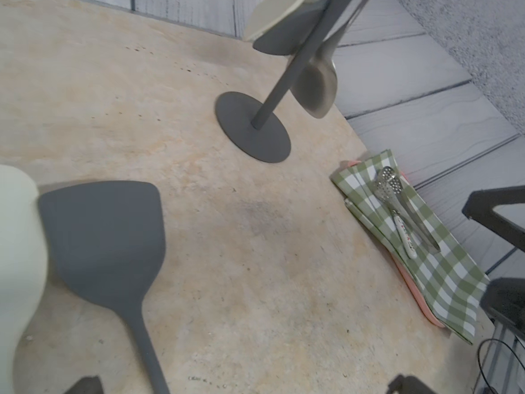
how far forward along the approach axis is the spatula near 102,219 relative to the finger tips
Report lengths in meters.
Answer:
Roughly 0.150 meters ahead of the tips.
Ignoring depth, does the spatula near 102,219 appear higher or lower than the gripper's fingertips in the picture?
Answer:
The spatula near 102,219 is higher in the picture.
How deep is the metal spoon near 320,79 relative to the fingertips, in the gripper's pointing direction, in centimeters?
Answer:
39.2 centimeters in the pointing direction.
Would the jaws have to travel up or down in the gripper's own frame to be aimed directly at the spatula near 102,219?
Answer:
In the gripper frame, pointing straight at the spatula near 102,219 requires the gripper to move down.
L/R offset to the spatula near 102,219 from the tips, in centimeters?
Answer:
About 11.0 centimeters left, I think.
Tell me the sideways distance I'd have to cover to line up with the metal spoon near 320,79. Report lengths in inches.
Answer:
4.5 inches right to line up with the metal spoon near 320,79.
